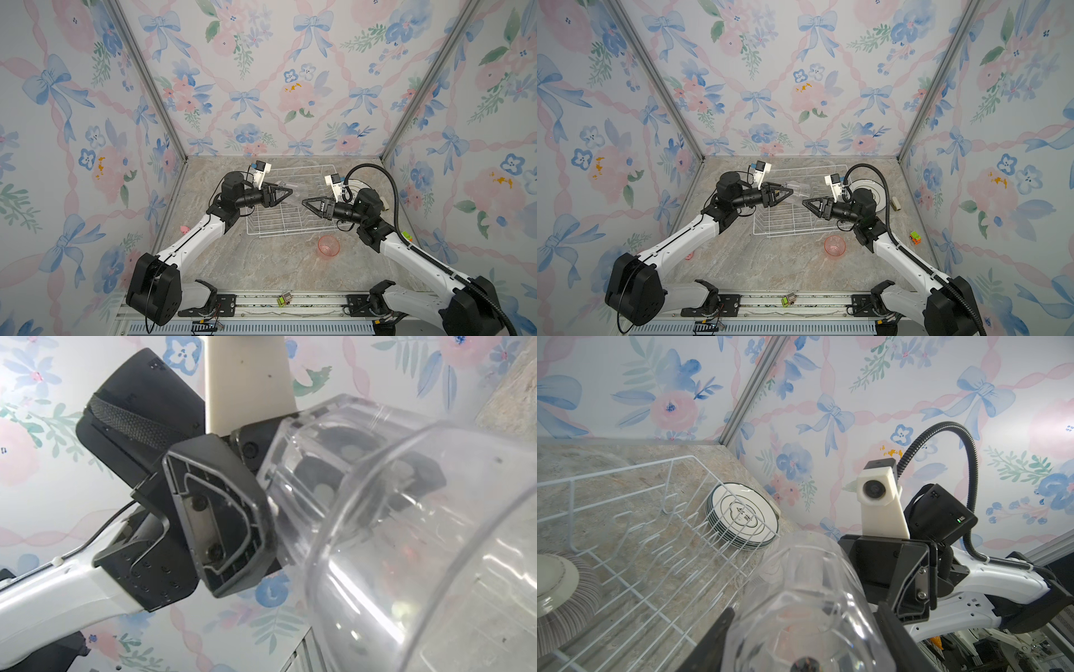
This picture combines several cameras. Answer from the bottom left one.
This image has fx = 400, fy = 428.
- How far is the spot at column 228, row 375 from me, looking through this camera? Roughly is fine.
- 0.20 m
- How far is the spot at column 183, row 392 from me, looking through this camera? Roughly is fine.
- 0.27 m
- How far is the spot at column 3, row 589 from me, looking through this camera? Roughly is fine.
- 0.41 m
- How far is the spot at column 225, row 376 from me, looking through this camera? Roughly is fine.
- 0.20 m
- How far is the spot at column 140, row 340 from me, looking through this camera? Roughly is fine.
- 0.66 m
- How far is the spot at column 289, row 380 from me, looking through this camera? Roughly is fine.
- 0.21 m
